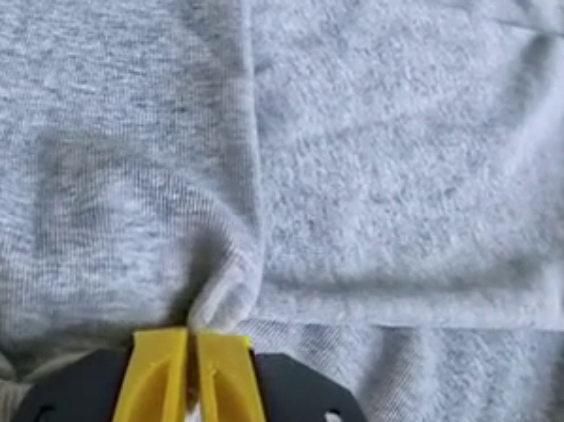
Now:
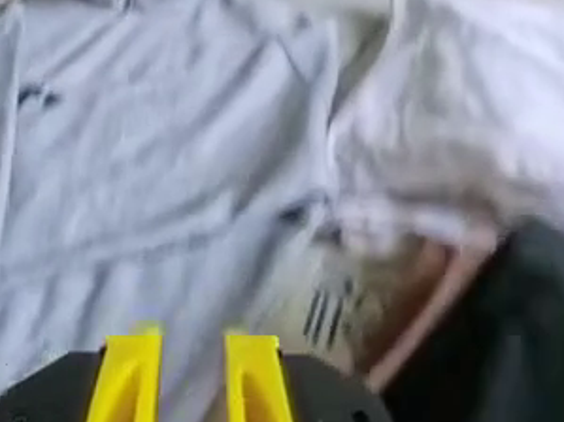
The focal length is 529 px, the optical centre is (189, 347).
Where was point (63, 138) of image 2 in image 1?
[319, 32]
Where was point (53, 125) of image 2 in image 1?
[301, 2]
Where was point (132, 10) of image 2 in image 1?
out of view
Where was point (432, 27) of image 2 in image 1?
out of view
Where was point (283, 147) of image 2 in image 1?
out of view
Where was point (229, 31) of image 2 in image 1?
out of view
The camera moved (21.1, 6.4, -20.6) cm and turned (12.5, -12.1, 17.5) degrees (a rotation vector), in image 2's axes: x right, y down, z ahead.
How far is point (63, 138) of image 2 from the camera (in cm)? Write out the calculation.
Match in image 1: (319, 32)
Lens distortion: too large to triangulate
Estimated depth ≈ 49.5 cm
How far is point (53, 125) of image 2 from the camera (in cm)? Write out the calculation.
Match in image 1: (301, 2)
Lens distortion: too large to triangulate
Estimated depth ≈ 50.7 cm
